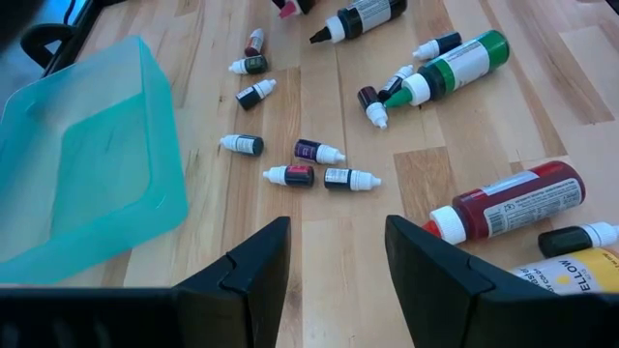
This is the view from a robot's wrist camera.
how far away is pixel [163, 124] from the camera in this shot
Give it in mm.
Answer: The depth is 341 mm.
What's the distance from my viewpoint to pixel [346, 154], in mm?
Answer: I'd estimate 301 mm.
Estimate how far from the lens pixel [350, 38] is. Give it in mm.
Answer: It's roughly 368 mm from the lens.
